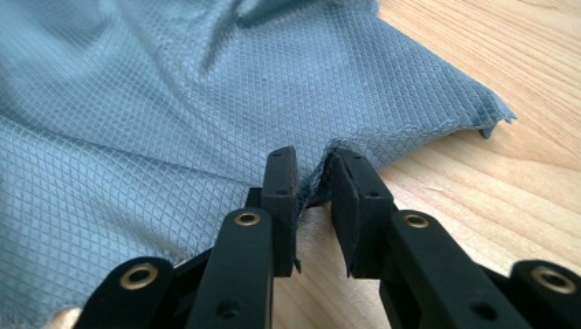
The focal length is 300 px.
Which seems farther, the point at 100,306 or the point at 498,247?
the point at 498,247

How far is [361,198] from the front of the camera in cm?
7.0

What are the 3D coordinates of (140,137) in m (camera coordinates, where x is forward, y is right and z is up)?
(0.106, -0.053, 0.009)

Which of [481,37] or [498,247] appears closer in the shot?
[498,247]

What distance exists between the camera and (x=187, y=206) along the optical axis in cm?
9.1

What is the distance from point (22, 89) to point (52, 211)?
6.1cm

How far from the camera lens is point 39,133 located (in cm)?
10.0

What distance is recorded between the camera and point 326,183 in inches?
3.84

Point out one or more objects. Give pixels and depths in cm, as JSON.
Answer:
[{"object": "cloth", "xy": [170, 103], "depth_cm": 11.4}]

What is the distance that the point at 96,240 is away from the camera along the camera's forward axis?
89 millimetres

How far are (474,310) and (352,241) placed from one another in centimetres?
3.1

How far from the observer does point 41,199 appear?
0.304 feet

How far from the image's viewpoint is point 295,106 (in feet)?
0.38

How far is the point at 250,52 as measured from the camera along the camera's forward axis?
0.13 m

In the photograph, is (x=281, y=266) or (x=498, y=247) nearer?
(x=281, y=266)

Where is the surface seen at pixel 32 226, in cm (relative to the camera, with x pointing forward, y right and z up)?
(9.0, -7.8, -1.9)

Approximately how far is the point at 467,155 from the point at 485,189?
16 millimetres

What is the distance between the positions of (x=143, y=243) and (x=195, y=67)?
0.234ft
